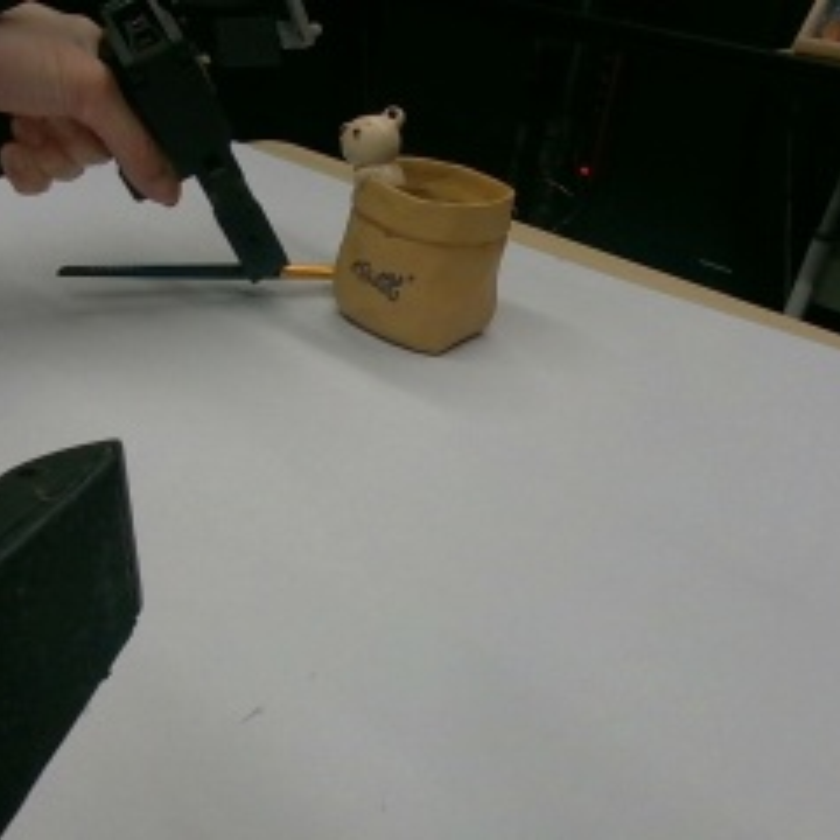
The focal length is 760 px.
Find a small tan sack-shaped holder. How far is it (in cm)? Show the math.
Pixel: (428, 225)
Edge pixels: (344, 239), (495, 269)
Span in pixels = √((495 − 344)² + (269 − 239)²) = 154 px
Real span ≈ 7.5 cm
Distance = focal length × real span ÷ span in pixels = 760 × 7.5 ÷ 154 = 37.0 cm
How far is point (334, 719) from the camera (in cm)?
19.9
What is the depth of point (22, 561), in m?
0.066
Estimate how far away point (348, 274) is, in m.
0.379
